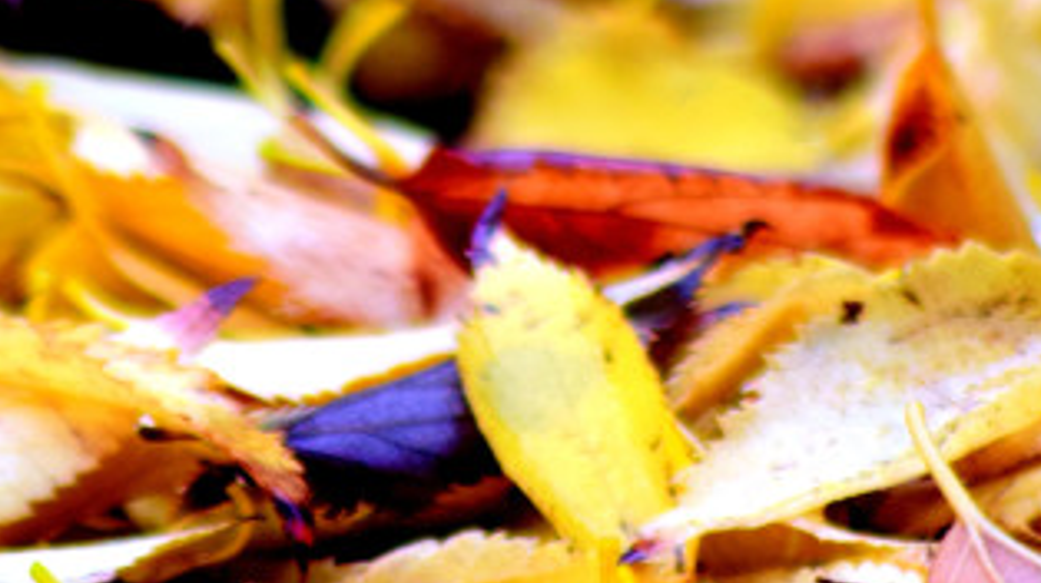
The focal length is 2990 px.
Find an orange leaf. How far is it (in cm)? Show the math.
Pixel: (651, 210)
Edge pixels: (399, 190), (943, 236)
Size in the image = √((943 − 399)² + (236 − 190)²) = 546 px
True size ≈ 5.9 cm
Depth = focal length × true size / size in the image = 2990 × 5.9 / 546 = 32.3 cm
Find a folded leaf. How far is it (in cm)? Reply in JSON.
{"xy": [900, 366], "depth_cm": 28.6}
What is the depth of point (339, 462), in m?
0.28
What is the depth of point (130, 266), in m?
0.33
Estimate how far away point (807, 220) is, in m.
0.32
